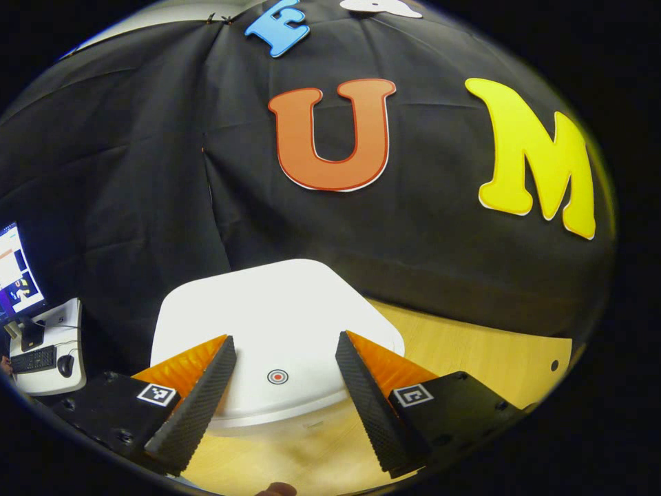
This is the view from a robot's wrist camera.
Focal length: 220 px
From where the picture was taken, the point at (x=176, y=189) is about 543 millimeters away.
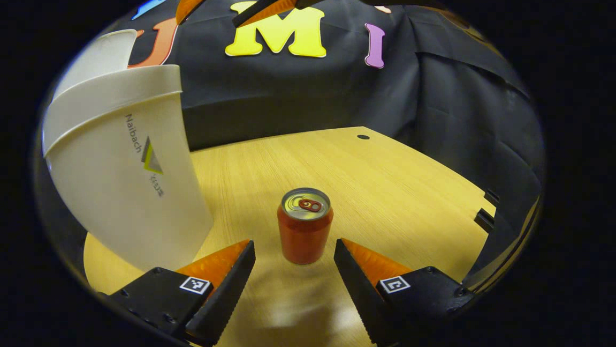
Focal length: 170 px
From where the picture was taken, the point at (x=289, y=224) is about 156 millimeters away.
